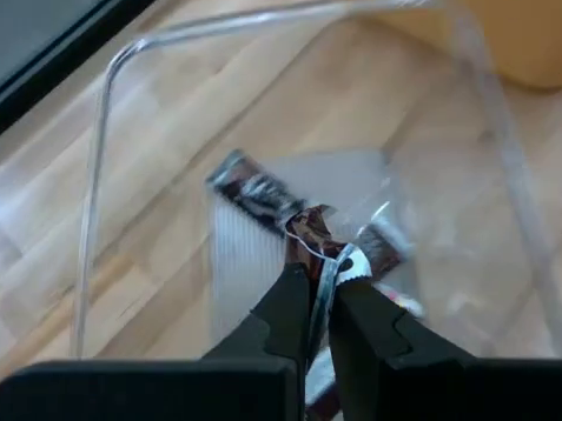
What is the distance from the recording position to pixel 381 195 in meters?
0.237

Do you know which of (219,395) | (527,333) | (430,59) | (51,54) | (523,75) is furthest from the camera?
(51,54)

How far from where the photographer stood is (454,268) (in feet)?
0.718

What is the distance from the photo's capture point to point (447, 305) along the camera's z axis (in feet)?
0.698

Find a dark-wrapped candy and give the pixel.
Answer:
[315,239]

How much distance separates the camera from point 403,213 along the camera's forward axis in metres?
0.233

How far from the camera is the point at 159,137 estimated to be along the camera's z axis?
10.75 inches

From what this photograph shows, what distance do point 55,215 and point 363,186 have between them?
209 mm

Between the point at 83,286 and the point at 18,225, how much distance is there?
72 mm

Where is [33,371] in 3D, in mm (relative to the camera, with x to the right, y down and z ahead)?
(-23, 15, 35)

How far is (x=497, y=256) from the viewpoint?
0.218 meters

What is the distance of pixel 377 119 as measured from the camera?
10.11 inches

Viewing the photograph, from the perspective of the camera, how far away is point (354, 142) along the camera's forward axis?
253mm

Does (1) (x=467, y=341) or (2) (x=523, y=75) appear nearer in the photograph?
(1) (x=467, y=341)

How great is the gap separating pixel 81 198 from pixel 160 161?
0.198 feet

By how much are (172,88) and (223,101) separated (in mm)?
43

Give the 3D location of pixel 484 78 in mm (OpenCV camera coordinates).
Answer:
(138, -90, 257)

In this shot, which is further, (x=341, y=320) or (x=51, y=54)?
(x=51, y=54)
